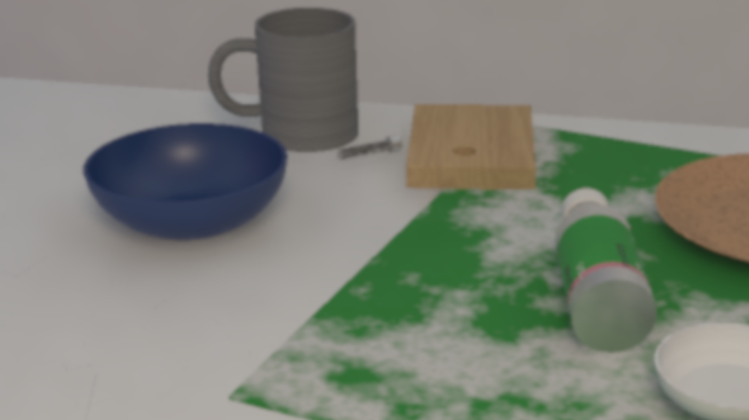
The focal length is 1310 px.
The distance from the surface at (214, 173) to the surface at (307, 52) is 11.2 cm.
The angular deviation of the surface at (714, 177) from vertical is 63 degrees.
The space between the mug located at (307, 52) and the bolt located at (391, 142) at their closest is 2.0 cm.
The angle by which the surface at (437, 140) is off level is 0 degrees.
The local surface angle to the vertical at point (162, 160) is 34 degrees.
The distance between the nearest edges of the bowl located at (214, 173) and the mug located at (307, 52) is 6.3 cm.
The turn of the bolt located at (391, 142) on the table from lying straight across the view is 25 degrees.
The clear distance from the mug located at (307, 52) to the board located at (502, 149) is 4.2 cm.
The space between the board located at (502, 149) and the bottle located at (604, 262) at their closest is 8.2 cm.
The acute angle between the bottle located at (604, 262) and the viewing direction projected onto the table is 2 degrees.
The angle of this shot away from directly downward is 65 degrees.
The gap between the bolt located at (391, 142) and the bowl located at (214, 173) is 7.2 cm.
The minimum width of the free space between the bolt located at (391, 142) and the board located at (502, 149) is 0.7 cm.
